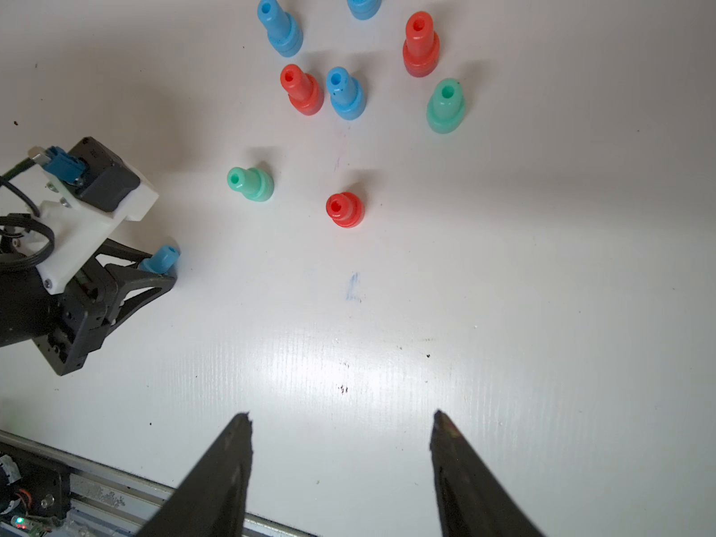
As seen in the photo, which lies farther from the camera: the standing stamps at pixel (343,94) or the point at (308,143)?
The point at (308,143), I'd say.

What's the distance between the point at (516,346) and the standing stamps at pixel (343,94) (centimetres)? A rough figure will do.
My estimate is 21 cm.

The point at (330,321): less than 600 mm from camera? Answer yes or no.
yes

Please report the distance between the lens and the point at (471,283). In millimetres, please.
Maybe 235 mm.

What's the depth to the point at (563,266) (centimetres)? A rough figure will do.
Maybe 22 cm.

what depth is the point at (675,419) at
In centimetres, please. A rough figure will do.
It's 22 cm away.

